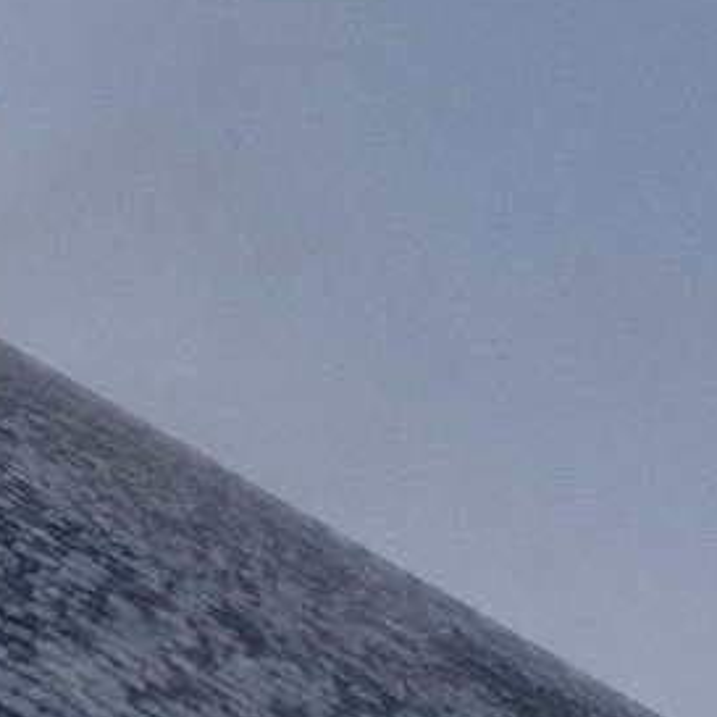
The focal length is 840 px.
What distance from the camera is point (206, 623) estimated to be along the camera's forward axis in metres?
7.24

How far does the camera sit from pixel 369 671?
821 centimetres

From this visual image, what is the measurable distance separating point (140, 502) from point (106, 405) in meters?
1.63

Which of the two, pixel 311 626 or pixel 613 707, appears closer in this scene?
pixel 311 626

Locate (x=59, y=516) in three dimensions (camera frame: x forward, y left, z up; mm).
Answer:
(7283, 2589, -1297)

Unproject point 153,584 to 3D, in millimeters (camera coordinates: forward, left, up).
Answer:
(7266, 1741, -1778)

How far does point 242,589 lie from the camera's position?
8.12 m

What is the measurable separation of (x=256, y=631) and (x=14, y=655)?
2.47m

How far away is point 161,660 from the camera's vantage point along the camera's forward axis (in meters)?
6.45

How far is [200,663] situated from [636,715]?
6.10m

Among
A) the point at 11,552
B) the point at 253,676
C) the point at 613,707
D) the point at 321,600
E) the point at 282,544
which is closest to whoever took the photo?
the point at 11,552

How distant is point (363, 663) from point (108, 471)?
2.91 m

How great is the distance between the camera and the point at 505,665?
10.1 meters

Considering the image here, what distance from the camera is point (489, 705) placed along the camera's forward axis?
9069mm

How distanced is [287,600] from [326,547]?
62.8 inches

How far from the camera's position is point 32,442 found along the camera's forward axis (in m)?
8.16

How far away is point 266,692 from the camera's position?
6930mm

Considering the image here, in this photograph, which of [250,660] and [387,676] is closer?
[250,660]

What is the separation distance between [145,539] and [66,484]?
2.89 ft

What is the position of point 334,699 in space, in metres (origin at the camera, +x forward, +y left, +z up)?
(7.44, 0.29, -2.57)

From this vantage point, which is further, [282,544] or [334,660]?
[282,544]

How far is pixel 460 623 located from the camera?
10398 mm

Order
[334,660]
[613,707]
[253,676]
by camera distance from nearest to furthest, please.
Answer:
1. [253,676]
2. [334,660]
3. [613,707]
